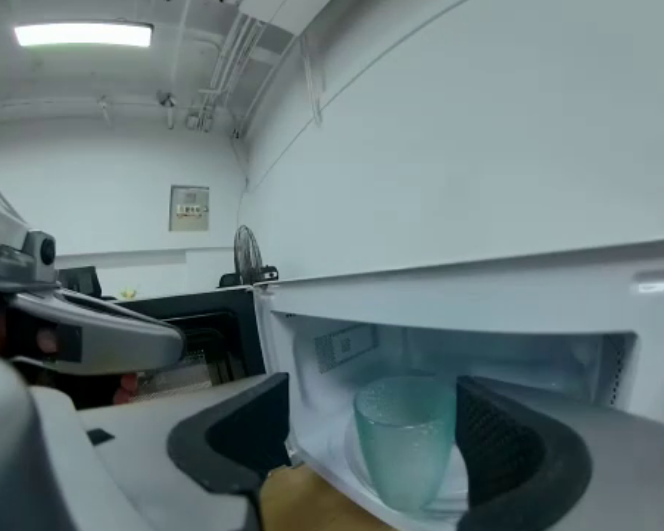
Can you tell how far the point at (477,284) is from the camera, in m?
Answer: 0.077
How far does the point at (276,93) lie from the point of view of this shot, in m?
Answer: 1.865
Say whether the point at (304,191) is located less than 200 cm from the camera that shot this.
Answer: Yes
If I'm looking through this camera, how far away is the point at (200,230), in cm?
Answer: 235.6
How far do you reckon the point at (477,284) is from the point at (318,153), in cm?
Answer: 142.4
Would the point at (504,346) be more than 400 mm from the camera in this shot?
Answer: No
